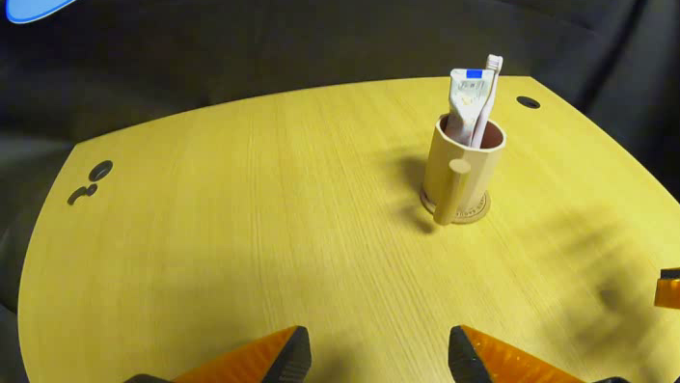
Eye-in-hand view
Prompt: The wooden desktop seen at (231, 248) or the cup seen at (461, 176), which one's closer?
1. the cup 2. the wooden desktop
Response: 1

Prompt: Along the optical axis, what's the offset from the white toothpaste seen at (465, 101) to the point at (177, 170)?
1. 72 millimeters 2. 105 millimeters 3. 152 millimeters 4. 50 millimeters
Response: 3

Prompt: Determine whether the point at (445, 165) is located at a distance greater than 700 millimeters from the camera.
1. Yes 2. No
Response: 2

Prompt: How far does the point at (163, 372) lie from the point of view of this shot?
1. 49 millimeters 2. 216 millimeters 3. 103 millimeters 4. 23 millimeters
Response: 2

